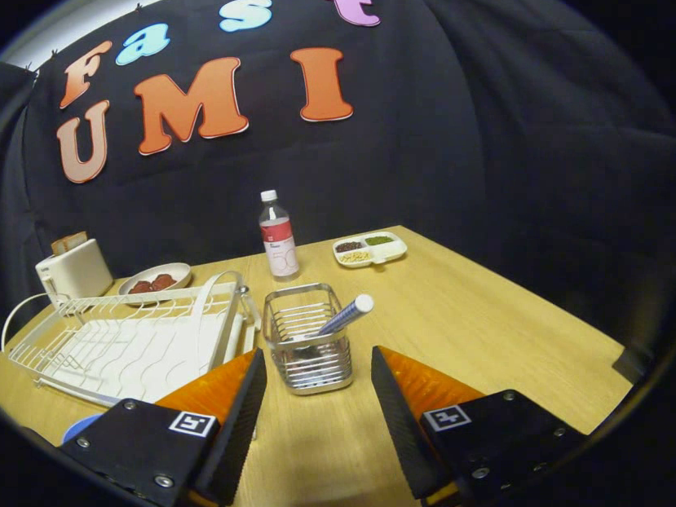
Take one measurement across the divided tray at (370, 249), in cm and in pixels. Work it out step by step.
Real span ≈ 15.2 cm
Edge pixels: (334, 255), (404, 243)
Span in pixels = √((404 − 334)² + (255 − 243)²) = 71 px
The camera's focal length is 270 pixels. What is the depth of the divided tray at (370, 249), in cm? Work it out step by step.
Depth = focal length × real span / span in pixels = 270 × 15.2 / 71 = 57.8 cm
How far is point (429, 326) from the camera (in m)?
0.313
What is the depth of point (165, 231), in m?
0.713
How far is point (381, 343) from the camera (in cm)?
30.1
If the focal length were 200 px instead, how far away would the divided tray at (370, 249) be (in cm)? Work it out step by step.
Depth = focal length × real span / span in pixels = 200 × 15.2 / 71 = 42.8 cm
